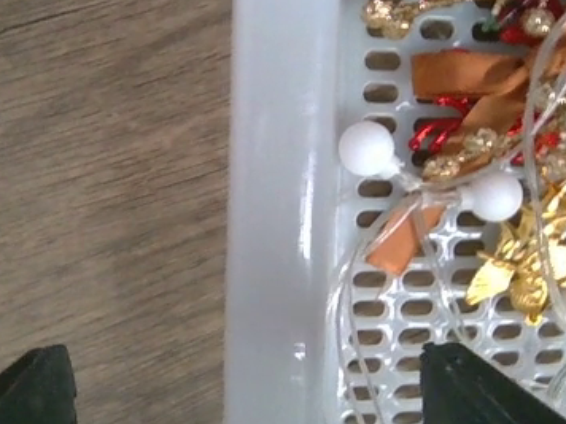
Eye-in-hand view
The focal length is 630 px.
Q: If each half of the frame held a separate inventory, which half's inventory, left or right, would be missing the ornament near [514, 270]?
A: right
B: left
A: B
Q: If the left and right halves of the photo were swapped, would the ornament near [514, 270] end up in the left half?
A: no
B: yes
A: B
